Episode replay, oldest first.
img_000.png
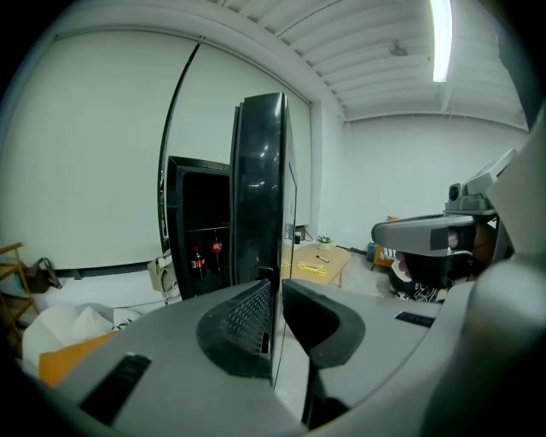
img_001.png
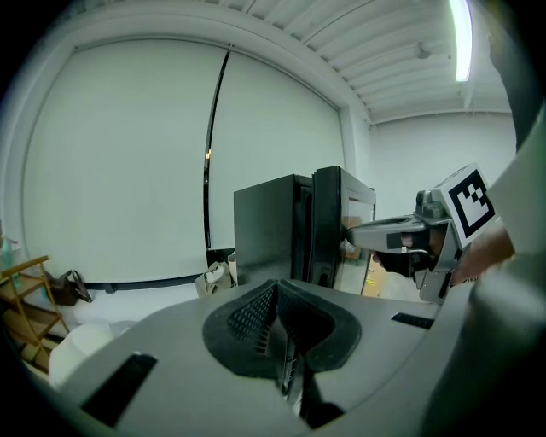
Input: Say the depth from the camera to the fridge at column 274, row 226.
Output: ~0.27 m
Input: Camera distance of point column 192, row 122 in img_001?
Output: ~0.67 m
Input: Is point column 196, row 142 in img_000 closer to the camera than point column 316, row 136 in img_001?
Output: yes
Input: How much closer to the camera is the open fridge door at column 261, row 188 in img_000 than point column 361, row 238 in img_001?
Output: 0.05 m
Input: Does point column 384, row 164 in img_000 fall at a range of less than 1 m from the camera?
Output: no
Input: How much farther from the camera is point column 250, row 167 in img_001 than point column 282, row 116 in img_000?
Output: 0.88 m
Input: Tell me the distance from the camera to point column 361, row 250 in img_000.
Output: ~2.20 m
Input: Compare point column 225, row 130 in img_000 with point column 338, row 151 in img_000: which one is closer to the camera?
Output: point column 225, row 130 in img_000
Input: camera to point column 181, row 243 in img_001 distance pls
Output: ~0.75 m
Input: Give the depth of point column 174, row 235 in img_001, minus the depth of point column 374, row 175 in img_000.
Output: -1.24 m
